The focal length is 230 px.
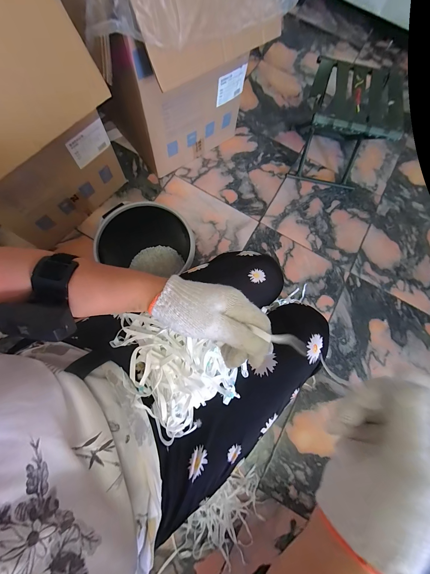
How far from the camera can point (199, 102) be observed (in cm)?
70.7

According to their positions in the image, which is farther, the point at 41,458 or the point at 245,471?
the point at 245,471

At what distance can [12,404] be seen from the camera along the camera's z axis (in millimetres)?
199

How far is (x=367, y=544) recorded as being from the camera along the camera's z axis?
15.8cm

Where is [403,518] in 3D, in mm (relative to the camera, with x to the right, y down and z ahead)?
(120, 148, 147)

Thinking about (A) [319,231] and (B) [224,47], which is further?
(A) [319,231]

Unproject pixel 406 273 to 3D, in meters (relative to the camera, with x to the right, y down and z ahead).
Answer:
(0.717, -0.051, 0.865)

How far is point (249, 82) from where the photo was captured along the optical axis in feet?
3.40

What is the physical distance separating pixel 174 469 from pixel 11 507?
0.20m

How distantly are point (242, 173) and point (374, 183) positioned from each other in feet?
1.80

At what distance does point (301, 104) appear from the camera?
102.8cm

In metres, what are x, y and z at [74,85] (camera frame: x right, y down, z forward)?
(-0.286, -0.411, 0.471)

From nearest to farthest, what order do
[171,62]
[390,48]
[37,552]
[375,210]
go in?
1. [37,552]
2. [171,62]
3. [375,210]
4. [390,48]

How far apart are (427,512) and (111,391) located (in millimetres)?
316

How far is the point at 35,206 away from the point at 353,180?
1.14 meters

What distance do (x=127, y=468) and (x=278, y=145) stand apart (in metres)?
1.14

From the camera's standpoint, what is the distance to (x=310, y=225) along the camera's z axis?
2.947 feet

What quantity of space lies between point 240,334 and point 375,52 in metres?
1.67

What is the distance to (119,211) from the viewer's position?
1.950 ft

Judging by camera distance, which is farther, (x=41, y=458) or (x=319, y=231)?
(x=319, y=231)

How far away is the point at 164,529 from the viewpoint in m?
0.33

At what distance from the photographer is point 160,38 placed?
48.6 centimetres

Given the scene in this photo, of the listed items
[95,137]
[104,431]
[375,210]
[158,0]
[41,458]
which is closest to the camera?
[41,458]
